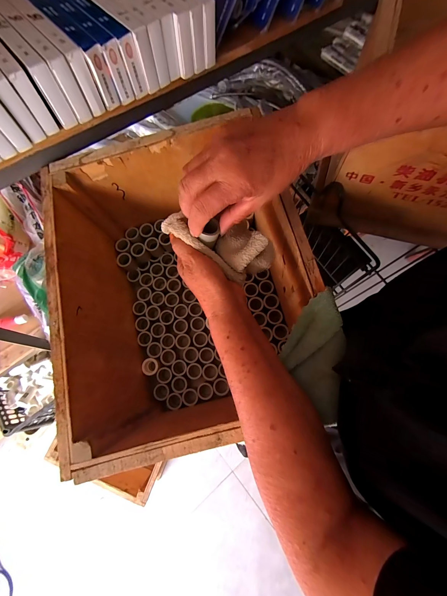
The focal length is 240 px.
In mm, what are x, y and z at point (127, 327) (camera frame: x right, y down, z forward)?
(-190, 58, 473)

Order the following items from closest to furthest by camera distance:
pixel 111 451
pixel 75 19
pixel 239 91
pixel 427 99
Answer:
pixel 427 99
pixel 111 451
pixel 75 19
pixel 239 91

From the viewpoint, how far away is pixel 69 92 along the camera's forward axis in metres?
0.315

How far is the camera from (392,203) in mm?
400

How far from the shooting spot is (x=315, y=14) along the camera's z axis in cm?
47.1

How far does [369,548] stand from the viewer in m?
0.161

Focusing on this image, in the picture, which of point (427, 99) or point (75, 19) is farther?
point (75, 19)

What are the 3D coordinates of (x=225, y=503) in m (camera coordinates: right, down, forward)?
(0.013, 1.045, 1.220)

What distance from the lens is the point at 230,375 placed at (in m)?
0.233

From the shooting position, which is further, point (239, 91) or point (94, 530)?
point (94, 530)

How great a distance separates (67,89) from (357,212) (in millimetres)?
479

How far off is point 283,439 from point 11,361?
822 millimetres

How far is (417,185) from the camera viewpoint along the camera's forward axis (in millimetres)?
357

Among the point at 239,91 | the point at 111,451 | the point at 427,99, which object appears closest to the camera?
the point at 427,99

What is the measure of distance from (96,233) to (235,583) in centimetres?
150.7

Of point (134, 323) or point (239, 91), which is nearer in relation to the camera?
point (134, 323)

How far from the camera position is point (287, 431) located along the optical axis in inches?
7.89

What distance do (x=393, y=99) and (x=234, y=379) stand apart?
0.914 feet

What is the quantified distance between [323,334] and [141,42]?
0.445m

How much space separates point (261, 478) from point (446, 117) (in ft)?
1.163

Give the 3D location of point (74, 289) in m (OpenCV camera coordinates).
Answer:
(-0.217, -0.012, 0.348)

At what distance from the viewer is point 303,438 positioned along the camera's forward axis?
0.202 metres

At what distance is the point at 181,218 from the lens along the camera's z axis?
263 millimetres
